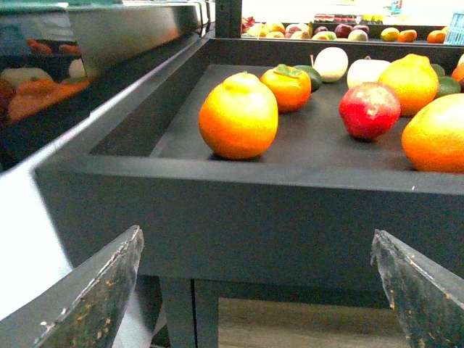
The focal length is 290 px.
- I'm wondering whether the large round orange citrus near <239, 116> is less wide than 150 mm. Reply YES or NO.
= YES
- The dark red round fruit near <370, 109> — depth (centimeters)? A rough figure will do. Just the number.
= 35
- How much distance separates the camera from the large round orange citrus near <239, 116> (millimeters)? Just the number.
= 280
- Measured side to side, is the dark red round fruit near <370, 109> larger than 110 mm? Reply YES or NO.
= NO
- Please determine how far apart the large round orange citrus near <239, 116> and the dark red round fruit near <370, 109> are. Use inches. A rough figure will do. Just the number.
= 7
